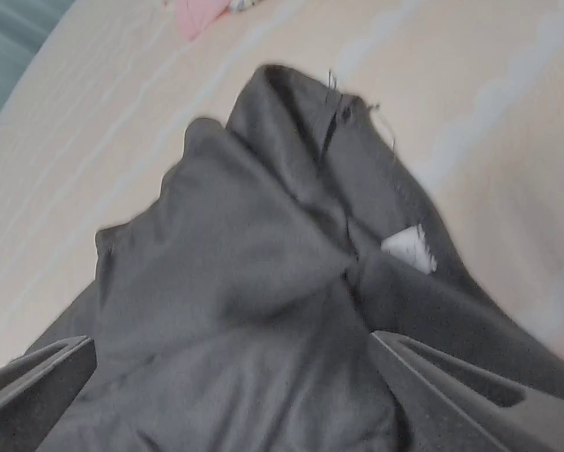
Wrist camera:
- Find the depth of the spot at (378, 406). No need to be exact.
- 11 centimetres.
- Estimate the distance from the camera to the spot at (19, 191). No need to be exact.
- Somewhere near 39 centimetres.
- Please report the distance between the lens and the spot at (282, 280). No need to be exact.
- Maybe 12 centimetres.
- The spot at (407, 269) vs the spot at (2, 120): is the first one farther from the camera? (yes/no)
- no
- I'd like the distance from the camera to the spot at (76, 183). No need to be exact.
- The spot at (76, 183) sits about 27 centimetres away.
